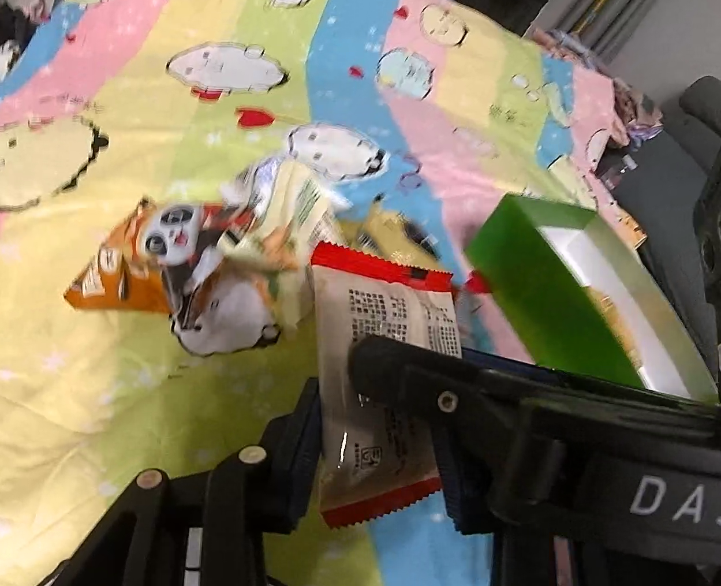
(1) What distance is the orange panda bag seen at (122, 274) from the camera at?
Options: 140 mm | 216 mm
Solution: 140 mm
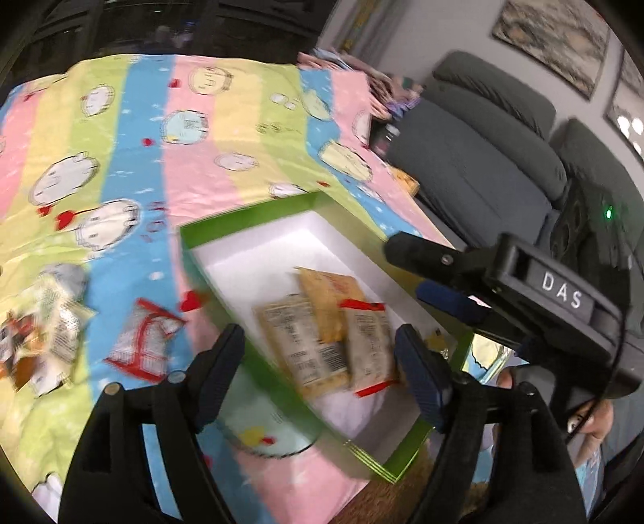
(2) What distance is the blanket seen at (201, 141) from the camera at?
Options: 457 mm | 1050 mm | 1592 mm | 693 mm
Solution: 457 mm
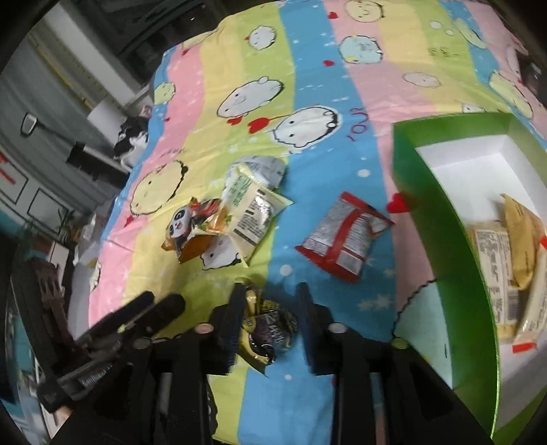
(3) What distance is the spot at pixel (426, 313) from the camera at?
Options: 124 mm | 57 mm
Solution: 124 mm
